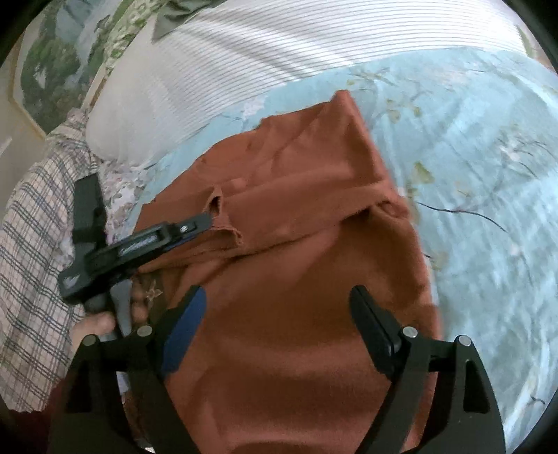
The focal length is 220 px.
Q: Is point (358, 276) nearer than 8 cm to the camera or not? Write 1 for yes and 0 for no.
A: 0
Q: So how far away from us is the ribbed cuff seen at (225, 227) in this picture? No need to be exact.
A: 23 cm.
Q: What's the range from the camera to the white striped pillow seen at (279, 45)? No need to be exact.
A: 31 cm.
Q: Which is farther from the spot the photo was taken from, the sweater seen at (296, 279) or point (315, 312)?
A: The sweater seen at (296, 279).
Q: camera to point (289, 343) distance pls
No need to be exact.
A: 15 cm.
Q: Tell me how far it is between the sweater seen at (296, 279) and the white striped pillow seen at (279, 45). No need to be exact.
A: 43 cm.
